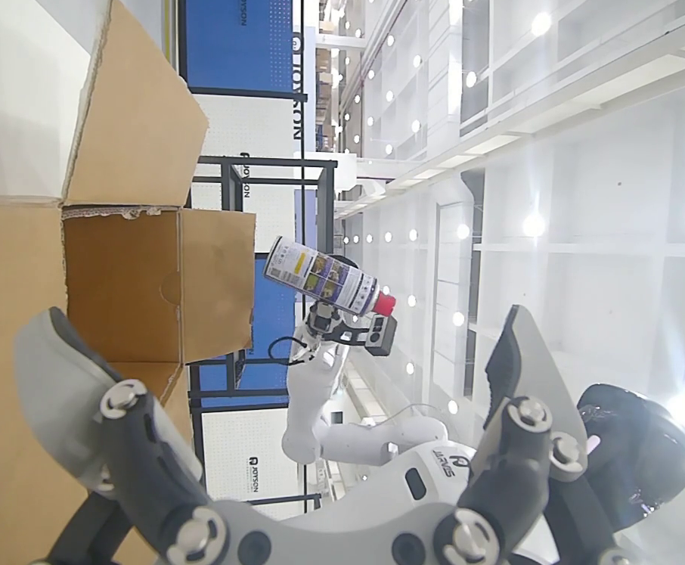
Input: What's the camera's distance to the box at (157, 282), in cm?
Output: 50.0
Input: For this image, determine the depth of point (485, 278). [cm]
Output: 566.8
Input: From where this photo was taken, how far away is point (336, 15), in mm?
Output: 6543
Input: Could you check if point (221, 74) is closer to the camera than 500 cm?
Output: yes
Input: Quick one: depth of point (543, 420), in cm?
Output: 8.0
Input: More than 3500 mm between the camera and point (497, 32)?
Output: yes
